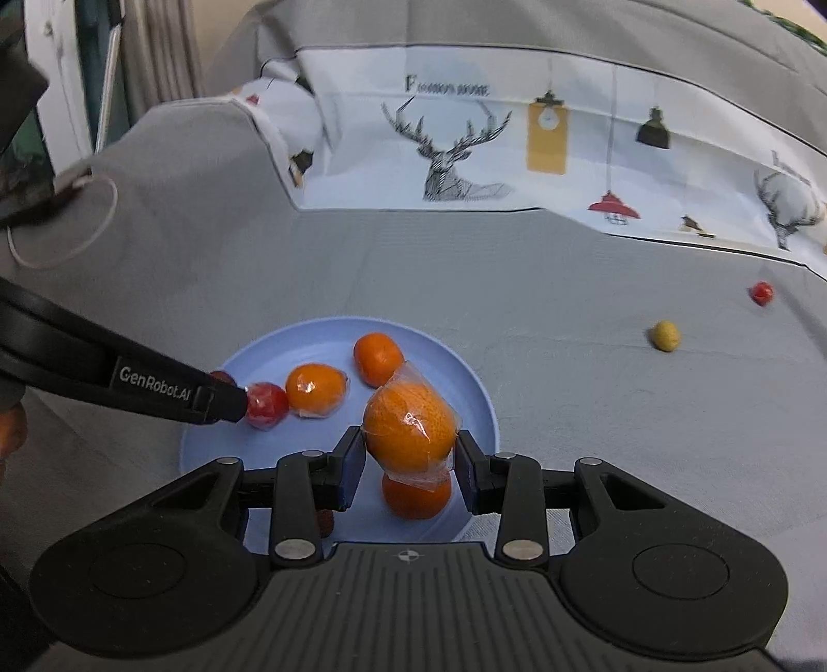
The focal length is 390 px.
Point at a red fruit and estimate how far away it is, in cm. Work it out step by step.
Location: (268, 407)
Edge pixels: (267, 429), (268, 382)
Apparent span = √((268 − 267)² + (429 − 382)²) = 47 px
Real span ≈ 3.1 cm
Depth = focal length × real span ÷ apparent span = 390 × 3.1 ÷ 47 = 25.7 cm
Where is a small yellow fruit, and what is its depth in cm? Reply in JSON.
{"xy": [664, 334], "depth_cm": 29.0}
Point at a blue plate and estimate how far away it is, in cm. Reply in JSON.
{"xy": [328, 339], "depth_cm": 29.0}
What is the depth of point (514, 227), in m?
0.431
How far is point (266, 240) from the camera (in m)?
0.410
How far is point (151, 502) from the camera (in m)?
0.064
